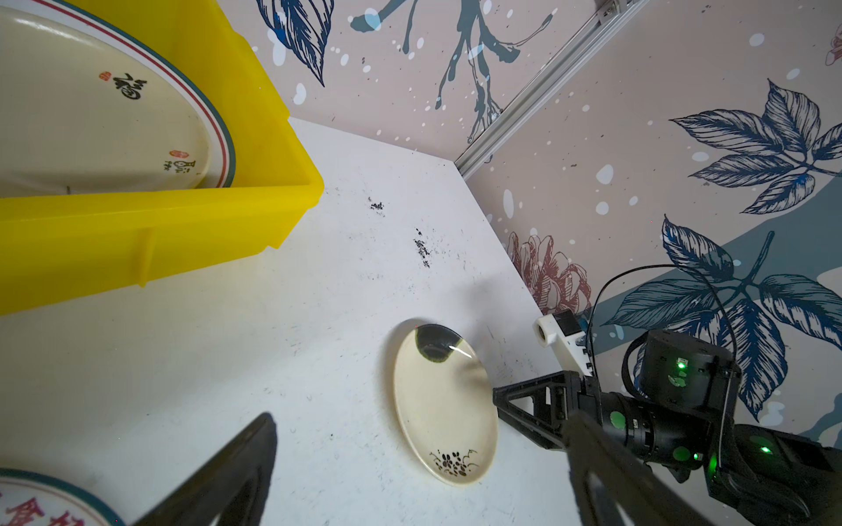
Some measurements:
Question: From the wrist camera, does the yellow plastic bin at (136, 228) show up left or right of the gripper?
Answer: left

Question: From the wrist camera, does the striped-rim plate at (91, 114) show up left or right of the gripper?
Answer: left

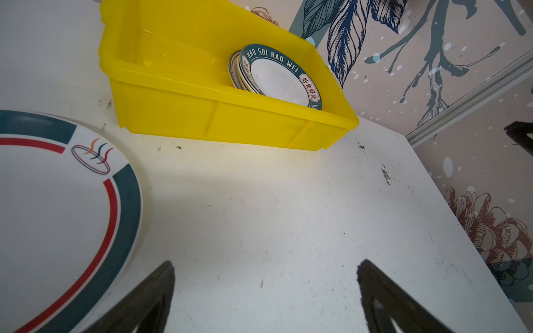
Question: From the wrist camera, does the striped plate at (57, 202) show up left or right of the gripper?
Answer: left

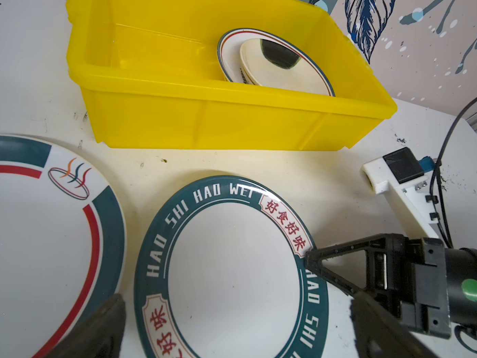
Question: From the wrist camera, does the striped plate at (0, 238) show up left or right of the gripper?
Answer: left

